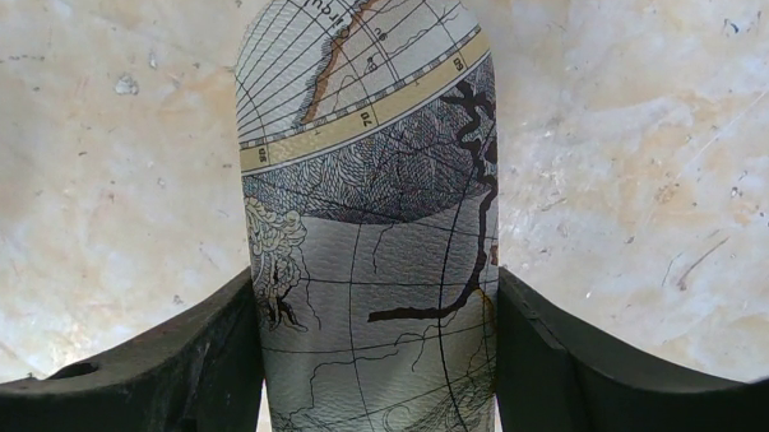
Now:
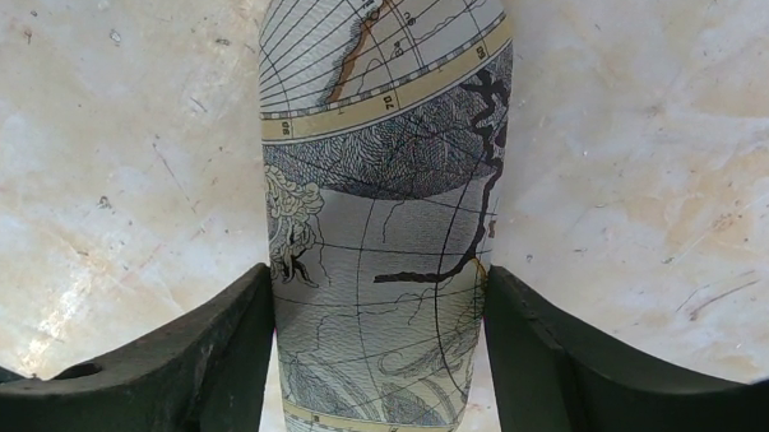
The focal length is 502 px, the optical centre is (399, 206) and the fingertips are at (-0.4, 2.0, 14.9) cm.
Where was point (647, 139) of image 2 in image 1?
[560, 145]
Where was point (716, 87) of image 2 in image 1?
[598, 89]
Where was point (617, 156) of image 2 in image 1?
[542, 164]
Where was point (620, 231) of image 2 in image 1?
[573, 225]
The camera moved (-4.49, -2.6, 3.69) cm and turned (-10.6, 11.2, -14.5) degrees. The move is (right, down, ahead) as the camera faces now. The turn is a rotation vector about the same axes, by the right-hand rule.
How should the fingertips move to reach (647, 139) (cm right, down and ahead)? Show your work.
In image 1: (560, 145)
Lens distortion: small
Corrected for the turn = (560, 145) rotated by (10.6, -11.2, 14.5) degrees = (483, 84)
Disparity in x = 483 − 647 = -164 px
Pixels from centre = 483 − 399 = 84 px
Depth = (focal length × move right − pixels from centre × move ahead) ÷ disparity = (502 × (-4.49) − 84 × 3.69) ÷ (-164) = (-2253.98 − 309.96) ÷ (-164) = -2563.94 ÷ (-164) = 15.6 cm
Right of the camera = (x − centre x) × depth ÷ focal length = (647 − 399) × 15.6 ÷ 502 = 7.7 cm
Down from the camera = (y − centre y) × depth ÷ focal length = (139 − 206) × 15.6 ÷ 502 = -2.1 cm
Offset = (right, down, depth) − fingertips = (7.7, -2.1, 15.6) − (-0.4, 2.0, 14.9) = (8.1, -4.1, 0.7) cm
Would the fingertips close on that exact spot? no
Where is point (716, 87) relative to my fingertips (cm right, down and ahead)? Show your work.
In image 1: (598, 89)
Lens distortion: small
Corrected for the turn = (598, 89) rotated by (10.6, -11.2, 14.5) degrees = (533, 39)
Disparity in x = 533 − 716 = -183 px
Pixels from centre = 533 − 399 = 134 px
Depth = (focal length × move right − pixels from centre × move ahead) ÷ disparity = (502 × (-4.49) − 134 × 3.69) ÷ (-183) = (-2253.98 − 494.46) ÷ (-183) = -2748.44 ÷ (-183) = 15.0 cm
Right of the camera = (x − centre x) × depth ÷ focal length = (716 − 399) × 15.0 ÷ 502 = 9.5 cm
Down from the camera = (y − centre y) × depth ÷ focal length = (87 − 206) × 15.0 ÷ 502 = -3.6 cm
Offset = (right, down, depth) − fingertips = (9.5, -3.6, 15.0) − (-0.4, 2.0, 14.9) = (9.9, -5.6, 0.1) cm
Would the fingertips close on that exact spot? no
